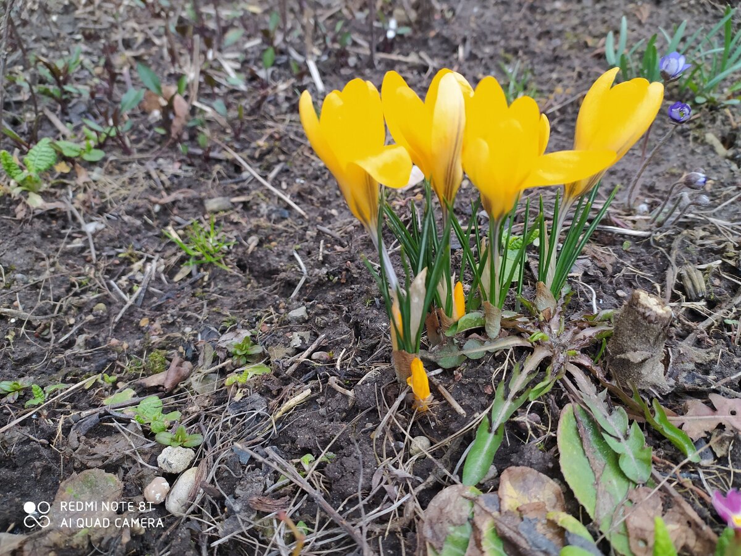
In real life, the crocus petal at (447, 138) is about 3.7 cm long.
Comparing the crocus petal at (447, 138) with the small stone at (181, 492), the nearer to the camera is the crocus petal.
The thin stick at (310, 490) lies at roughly 22.3 cm from the camera.
